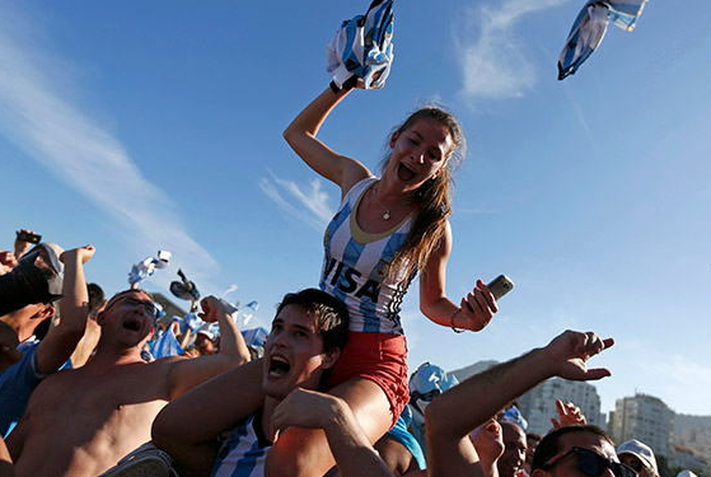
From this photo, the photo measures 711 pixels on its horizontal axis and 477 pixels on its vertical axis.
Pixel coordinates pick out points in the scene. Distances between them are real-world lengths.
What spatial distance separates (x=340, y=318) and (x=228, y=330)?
113cm

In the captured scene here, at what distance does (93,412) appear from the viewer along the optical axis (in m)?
3.28

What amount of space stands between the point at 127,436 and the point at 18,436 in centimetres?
63

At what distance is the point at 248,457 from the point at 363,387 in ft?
1.96

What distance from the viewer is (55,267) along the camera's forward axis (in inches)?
93.0

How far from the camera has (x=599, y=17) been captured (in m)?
3.17

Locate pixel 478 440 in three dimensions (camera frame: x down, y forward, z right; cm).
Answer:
(141, 383, 86)

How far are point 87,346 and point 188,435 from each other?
274 centimetres

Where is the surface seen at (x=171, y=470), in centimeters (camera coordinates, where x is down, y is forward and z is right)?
(104, 252, -83)

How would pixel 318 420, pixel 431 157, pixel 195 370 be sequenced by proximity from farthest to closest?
pixel 195 370
pixel 431 157
pixel 318 420

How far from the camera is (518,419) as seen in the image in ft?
21.3

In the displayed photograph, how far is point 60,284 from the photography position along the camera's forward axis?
240 centimetres

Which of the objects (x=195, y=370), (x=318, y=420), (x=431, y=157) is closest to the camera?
(x=318, y=420)

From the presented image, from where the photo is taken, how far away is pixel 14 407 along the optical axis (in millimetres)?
3659

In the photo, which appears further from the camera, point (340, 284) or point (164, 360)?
point (164, 360)

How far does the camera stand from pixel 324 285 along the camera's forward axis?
10.1 ft

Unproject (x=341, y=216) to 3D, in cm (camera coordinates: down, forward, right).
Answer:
(-12, 310, -8)

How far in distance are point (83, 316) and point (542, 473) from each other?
2955mm

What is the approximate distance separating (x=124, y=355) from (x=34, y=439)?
0.72 meters

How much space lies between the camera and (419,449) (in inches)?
146

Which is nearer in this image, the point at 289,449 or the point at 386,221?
the point at 289,449

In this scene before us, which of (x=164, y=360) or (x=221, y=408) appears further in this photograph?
(x=164, y=360)

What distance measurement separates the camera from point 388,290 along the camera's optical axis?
2.91 metres
